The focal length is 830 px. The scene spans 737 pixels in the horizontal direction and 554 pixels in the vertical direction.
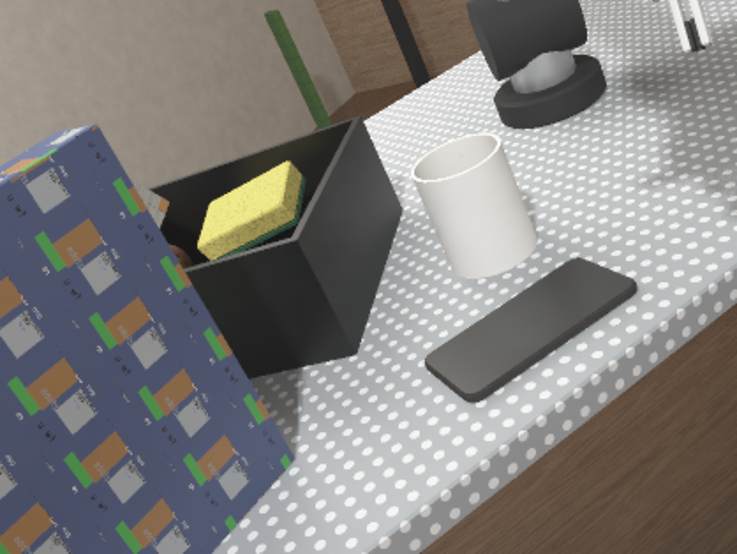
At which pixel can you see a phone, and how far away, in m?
(528, 329), 0.634 m

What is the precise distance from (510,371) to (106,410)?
278mm

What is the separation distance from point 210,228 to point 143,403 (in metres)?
0.35

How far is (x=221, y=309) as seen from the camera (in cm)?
71.7

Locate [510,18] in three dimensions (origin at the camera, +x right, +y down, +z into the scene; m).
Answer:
(0.157, -0.286, 0.915)

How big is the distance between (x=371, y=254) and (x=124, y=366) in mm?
331

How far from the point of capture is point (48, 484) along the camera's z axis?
49.2 centimetres

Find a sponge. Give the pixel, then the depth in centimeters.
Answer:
(253,212), 82.9 centimeters

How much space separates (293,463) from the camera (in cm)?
62.7

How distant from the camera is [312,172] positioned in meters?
0.92

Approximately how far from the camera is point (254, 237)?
2.751 feet

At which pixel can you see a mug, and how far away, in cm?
[475,205], 70.1 cm

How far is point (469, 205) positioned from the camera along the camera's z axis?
2.301ft

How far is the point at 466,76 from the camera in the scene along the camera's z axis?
1239mm

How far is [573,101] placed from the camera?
0.94 m

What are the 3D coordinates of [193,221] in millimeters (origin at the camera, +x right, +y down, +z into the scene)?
(-209, -66, 983)

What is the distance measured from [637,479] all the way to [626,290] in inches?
43.78
